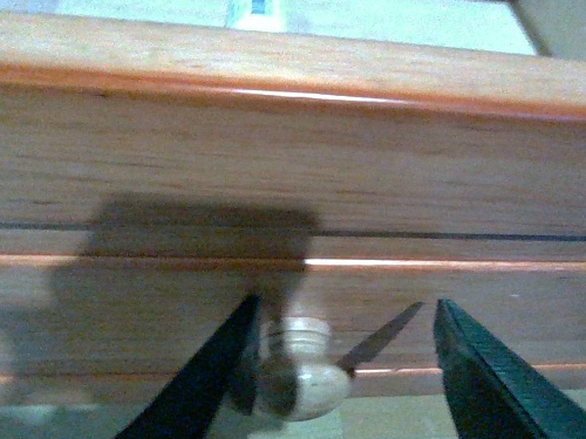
distance camera to the knob at 299,365 (centimeters): 10
the knob at 299,365 alignment move from the gripper's centerline (centimeters; count left and down as positive): (+1, +1)
